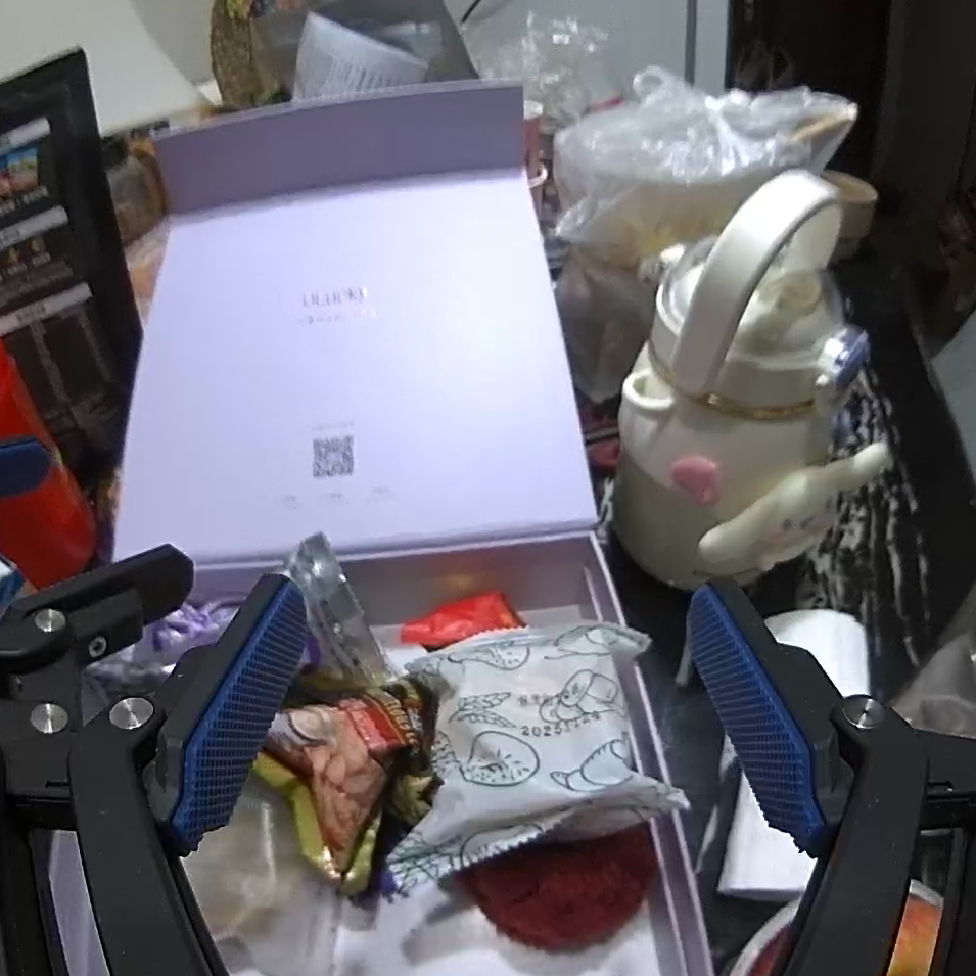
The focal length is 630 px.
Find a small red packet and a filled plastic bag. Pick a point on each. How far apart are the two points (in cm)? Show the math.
Small red packet: at (466, 619), depth ~ 23.9 cm
Filled plastic bag: at (696, 154), depth ~ 30.2 cm
Offset in the image plane ~ 24.7 cm
Depth offset = 30.2 - 23.9 = 6.3 cm
Total distance = sqrt(offset in the image plane**2 + depth offset**2) = sqrt(24.7**2 + 6.3**2) = 25.5 cm
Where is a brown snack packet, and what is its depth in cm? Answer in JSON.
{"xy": [359, 747], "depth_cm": 18.0}
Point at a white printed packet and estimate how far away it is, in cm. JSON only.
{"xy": [553, 727], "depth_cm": 16.2}
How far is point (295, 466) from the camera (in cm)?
27.2
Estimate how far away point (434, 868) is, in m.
0.150
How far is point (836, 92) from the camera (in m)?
2.814
